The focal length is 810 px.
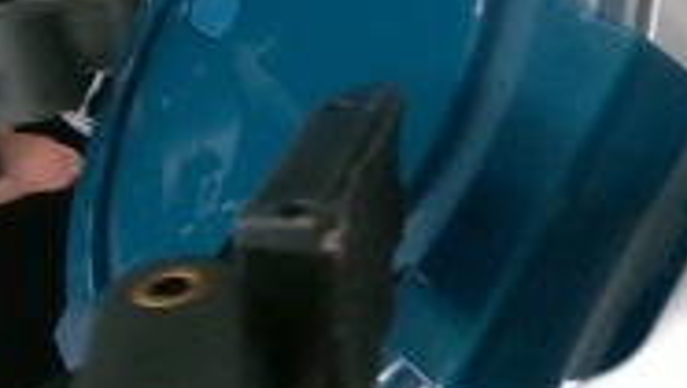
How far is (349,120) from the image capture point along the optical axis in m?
0.10

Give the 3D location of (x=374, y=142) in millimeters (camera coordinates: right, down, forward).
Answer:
(4, -6, 94)

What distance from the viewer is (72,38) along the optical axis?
229 millimetres

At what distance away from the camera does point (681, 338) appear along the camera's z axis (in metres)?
0.34

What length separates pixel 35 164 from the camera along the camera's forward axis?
28.7 cm

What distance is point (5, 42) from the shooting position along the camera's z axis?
19.0 cm

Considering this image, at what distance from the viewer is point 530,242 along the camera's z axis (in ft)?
0.39

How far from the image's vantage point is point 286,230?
0.262 ft

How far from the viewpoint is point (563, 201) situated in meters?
0.12

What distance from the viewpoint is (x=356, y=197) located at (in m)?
0.09
